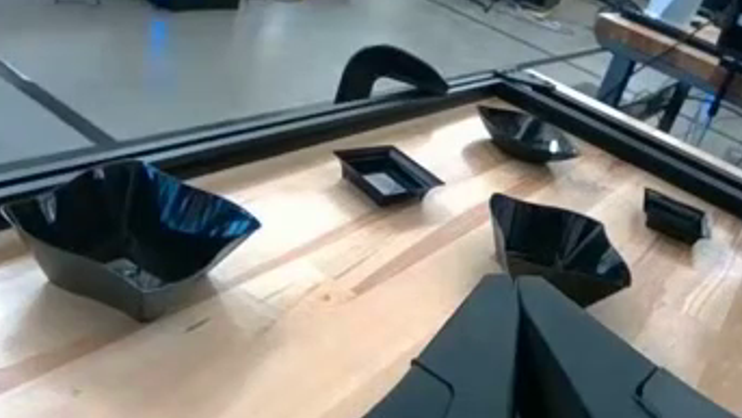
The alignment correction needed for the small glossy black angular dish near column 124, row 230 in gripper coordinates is 18.1 centimetres to the left and 8.4 centimetres down.
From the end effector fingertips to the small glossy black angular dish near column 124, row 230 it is 30.4 centimetres.
